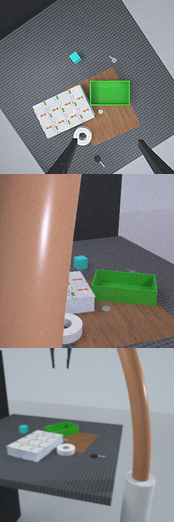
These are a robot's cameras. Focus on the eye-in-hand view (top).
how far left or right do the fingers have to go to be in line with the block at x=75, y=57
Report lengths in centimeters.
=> It comes to 10.2 cm to the left.
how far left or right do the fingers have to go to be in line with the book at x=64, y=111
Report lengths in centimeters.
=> It comes to 14.5 cm to the left.
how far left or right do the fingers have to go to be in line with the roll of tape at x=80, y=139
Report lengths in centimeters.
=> It comes to 8.6 cm to the left.
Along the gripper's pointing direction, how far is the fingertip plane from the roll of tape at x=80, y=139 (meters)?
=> It's 0.298 m.
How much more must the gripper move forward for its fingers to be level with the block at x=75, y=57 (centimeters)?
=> Approximately 28.6 cm.
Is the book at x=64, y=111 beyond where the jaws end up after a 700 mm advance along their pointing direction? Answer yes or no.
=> no
